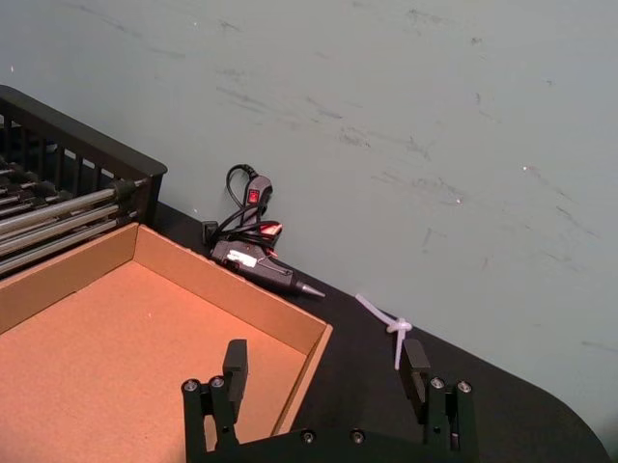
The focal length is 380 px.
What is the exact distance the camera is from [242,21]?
36.7 cm

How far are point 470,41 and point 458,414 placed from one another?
0.967 feet

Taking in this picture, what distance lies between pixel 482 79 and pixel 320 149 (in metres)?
0.158

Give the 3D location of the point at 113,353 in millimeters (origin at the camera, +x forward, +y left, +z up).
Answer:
(268, 141, -83)

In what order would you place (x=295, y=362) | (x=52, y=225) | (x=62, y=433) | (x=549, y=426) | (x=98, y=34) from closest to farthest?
(x=62, y=433) < (x=52, y=225) < (x=295, y=362) < (x=549, y=426) < (x=98, y=34)

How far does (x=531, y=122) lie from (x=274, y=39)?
0.244 metres

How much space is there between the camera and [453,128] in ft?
1.112

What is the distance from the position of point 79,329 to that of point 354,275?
0.265 meters

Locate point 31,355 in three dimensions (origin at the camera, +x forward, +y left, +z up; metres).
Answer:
(0.245, 0.182, -0.077)

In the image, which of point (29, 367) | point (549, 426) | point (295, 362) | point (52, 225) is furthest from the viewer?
point (549, 426)

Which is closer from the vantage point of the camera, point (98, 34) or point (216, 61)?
point (216, 61)

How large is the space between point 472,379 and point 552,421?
0.083 metres

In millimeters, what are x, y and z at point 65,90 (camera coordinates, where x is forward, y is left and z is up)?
(465, 304, 182)

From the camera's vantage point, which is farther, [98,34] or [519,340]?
[98,34]

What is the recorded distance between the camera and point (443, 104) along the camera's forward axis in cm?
33.5

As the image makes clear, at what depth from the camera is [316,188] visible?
0.401 metres

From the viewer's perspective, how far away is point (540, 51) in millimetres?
300

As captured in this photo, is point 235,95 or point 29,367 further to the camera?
point 235,95

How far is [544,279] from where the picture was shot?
1.176ft

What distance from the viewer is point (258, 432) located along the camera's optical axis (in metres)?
0.256

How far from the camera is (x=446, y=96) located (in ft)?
1.089

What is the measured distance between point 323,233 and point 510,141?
7.84 inches

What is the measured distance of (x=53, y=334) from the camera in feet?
0.865
